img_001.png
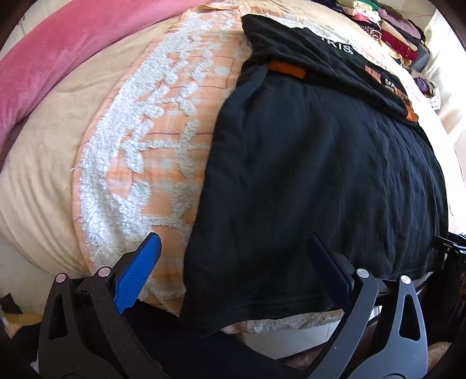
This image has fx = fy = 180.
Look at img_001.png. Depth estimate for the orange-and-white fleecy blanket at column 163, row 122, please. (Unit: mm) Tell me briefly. The orange-and-white fleecy blanket at column 163, row 122 sits about 145 mm away.
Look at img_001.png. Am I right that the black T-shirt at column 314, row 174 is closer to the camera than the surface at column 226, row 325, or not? no
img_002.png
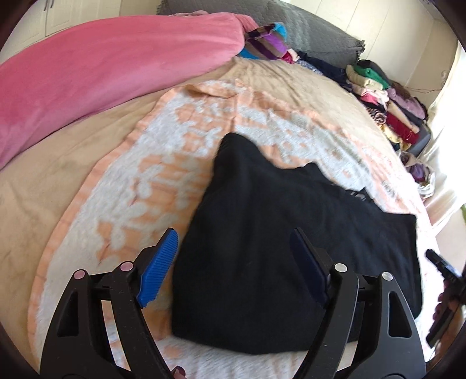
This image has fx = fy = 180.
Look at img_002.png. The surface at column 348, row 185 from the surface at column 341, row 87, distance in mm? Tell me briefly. approx 1362 mm
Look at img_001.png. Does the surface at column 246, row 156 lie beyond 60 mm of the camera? yes
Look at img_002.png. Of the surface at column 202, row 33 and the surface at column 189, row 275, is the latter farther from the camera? no
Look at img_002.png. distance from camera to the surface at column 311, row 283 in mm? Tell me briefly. It's roughly 72 mm from the lens.
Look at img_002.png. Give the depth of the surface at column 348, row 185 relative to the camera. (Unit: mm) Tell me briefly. Its depth is about 298 mm.
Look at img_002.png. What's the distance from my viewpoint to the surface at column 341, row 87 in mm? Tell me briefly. It's about 1133 mm away.
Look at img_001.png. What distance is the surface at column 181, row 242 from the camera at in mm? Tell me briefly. Its depth is about 118 mm.
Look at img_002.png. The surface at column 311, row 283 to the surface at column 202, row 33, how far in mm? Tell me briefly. Roughly 614 mm in a straight line.
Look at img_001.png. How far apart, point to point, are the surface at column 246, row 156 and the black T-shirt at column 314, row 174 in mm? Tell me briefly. Roughly 54 mm.
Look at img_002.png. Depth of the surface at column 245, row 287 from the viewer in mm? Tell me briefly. 125 mm or so.
